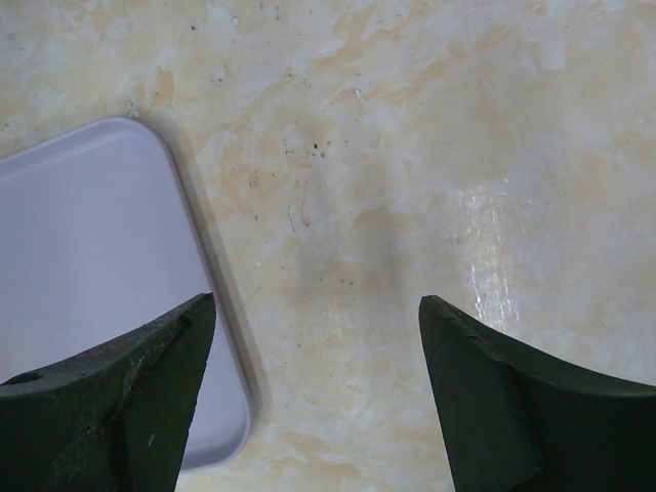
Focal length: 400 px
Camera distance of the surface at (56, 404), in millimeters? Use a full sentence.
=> The estimated depth of the surface at (56, 404) from the camera is 60 mm.
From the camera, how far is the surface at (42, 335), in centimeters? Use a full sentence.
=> In this image, the depth of the surface at (42, 335) is roughly 26.5 cm.
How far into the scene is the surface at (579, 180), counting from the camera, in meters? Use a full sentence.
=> From where the picture was taken, the surface at (579, 180) is about 0.213 m away.
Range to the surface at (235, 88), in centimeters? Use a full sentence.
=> The surface at (235, 88) has a depth from the camera of 23.5 cm.
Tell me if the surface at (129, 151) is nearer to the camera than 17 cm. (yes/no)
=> No.
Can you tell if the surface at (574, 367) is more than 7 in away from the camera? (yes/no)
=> No.
